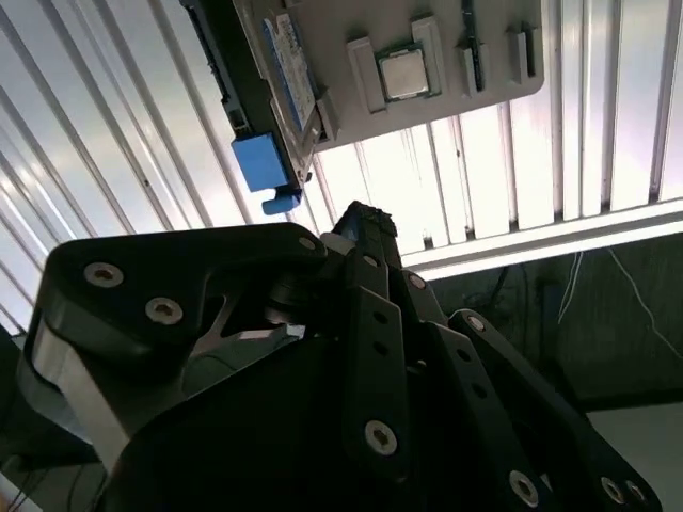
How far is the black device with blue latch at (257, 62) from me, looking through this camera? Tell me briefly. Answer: About 0.186 meters.
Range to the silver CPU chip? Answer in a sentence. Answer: It's about 0.312 meters away.
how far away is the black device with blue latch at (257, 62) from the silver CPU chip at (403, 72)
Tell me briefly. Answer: 0.159 meters or so.
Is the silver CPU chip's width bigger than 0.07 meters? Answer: Nope.
